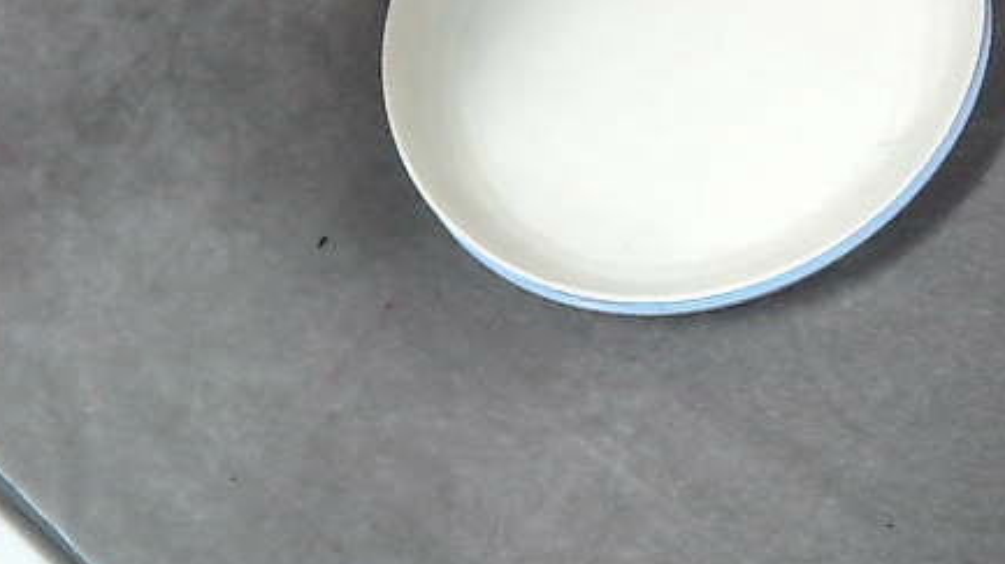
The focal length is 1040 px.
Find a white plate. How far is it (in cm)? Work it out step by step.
Location: (688, 82)
Opposite edges: (384, 99), (975, 99)
Apparent size = 975 - 384 = 591 px
Actual size ≈ 20.2 cm
Distance from the camera = focal length * actual size / apparent size = 1040 * 20.2 / 591 = 35.5 cm
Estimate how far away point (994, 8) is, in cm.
35.7
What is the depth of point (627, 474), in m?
0.346
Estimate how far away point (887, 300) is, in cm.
33.6
